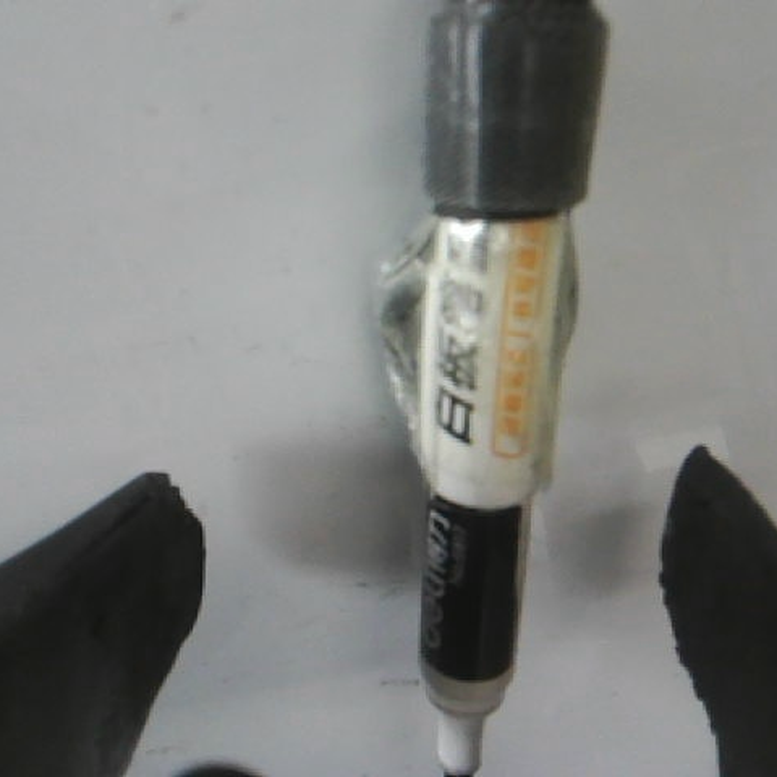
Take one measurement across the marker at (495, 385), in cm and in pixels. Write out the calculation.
Real size ≈ 2.5 cm
Endpoints: (391, 373), (558, 393)
Apparent size = √((558 - 391)² + (393 - 373)²) = 168 px
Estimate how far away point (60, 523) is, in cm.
12.9
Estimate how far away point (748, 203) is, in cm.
12.2
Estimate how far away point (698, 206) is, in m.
0.121
